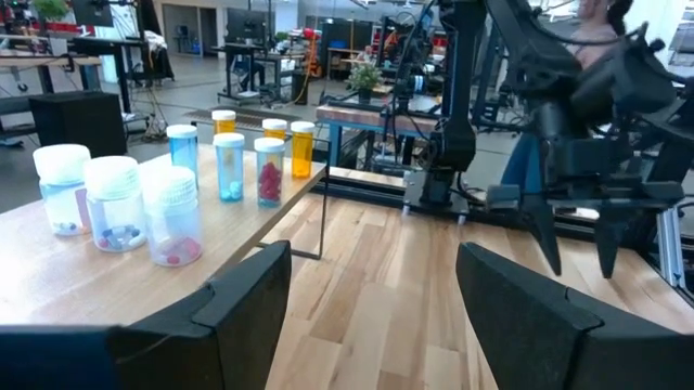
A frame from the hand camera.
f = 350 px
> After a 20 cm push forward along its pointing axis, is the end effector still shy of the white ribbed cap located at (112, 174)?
nope
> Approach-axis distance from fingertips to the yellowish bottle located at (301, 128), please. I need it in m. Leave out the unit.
0.299
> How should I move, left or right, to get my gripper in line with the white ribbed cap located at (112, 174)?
left
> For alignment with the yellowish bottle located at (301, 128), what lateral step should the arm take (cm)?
6.4 left
